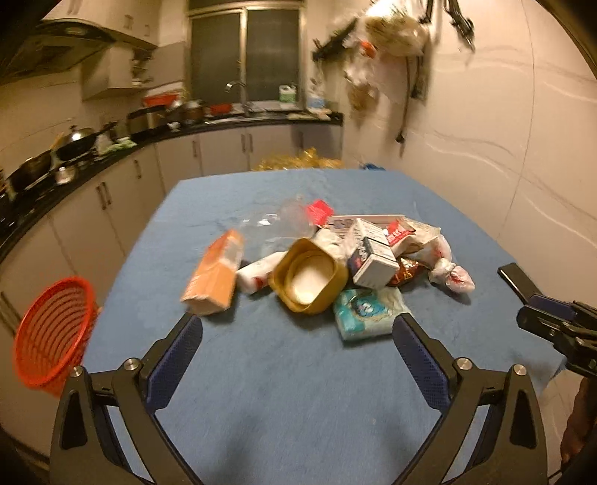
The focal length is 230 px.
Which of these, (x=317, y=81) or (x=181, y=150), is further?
(x=317, y=81)

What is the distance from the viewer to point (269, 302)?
0.24 m

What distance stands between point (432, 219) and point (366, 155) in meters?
0.92

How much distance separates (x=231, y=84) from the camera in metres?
1.60

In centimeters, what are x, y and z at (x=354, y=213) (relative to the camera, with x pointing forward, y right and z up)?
(41.3, 10.7, 6.4)

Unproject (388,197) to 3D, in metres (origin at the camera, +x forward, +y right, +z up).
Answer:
(0.484, 0.208, 0.115)

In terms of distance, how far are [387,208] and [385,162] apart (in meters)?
0.69

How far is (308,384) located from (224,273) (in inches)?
5.34

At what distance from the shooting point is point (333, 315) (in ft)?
0.74

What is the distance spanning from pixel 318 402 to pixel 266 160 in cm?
94.2

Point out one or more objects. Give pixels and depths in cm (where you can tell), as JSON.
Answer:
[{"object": "yellow tub", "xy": [308, 276], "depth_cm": 23.5}, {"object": "whole red basket", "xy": [52, 328]}]

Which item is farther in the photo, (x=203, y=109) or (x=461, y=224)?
(x=203, y=109)

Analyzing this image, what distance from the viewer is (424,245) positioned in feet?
0.84

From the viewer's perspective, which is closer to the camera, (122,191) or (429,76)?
(429,76)

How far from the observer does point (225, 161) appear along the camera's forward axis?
153.5 centimetres

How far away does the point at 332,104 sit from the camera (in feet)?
5.27

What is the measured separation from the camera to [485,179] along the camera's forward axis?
44.6 centimetres

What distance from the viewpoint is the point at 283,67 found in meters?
1.64
